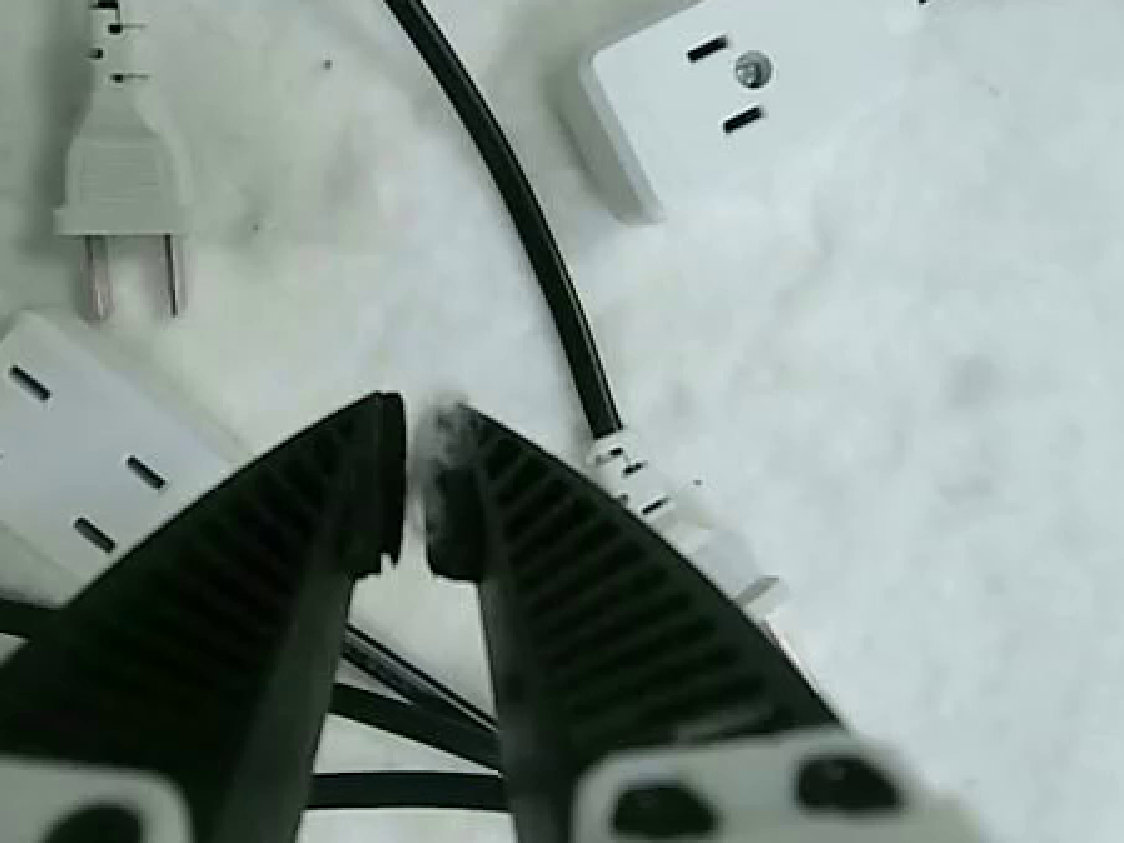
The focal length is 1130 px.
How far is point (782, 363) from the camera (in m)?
0.19
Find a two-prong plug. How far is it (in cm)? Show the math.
Position in the image: (126, 163)
Endpoints: (68, 151), (181, 151)
Span in the image = 181 - 68 = 113 px
True span ≈ 1.7 cm
Depth = focal length × true span / span in the image = 1130 × 1.7 / 113 = 17.0 cm
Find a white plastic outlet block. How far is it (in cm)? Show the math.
Position in the image: (48, 434)
Endpoints: (18, 531), (131, 379)
Span in the image = √((131 - 18)² + (531 - 379)²) = 189 px
True span ≈ 2.7 cm
Depth = focal length × true span / span in the image = 1130 × 2.7 / 189 = 16.1 cm
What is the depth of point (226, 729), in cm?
8.4
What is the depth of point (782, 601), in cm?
18.1
